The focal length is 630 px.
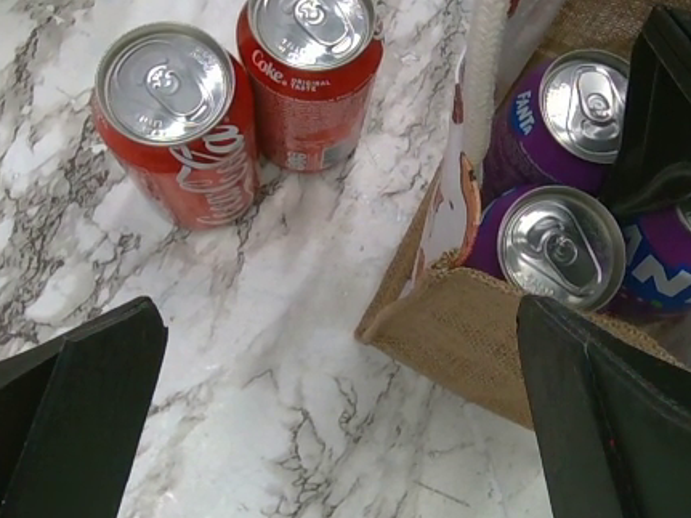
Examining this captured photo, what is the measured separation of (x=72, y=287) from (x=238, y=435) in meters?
0.118

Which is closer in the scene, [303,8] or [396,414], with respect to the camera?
[303,8]

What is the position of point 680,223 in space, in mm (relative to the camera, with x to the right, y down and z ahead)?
(127, -13, 231)

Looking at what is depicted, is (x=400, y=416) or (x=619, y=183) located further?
(x=400, y=416)

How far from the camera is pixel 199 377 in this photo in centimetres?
33.7

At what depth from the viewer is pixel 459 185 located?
8.54 inches

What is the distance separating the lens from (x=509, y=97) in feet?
0.956

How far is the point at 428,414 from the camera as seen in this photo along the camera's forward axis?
1.125 feet

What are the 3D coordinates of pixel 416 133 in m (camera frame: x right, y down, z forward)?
(0.043, -0.076, 0.377)

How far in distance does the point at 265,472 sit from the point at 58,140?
21.6cm

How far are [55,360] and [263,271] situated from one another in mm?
248

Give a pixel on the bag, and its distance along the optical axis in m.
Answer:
[476, 329], 0.242 m

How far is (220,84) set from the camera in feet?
0.823

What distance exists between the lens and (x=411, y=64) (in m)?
0.387

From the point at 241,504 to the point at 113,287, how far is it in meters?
0.132

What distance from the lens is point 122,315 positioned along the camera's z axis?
5.17 inches

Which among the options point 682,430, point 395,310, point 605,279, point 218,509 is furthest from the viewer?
point 218,509

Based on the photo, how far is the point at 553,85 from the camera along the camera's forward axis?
26.5 cm
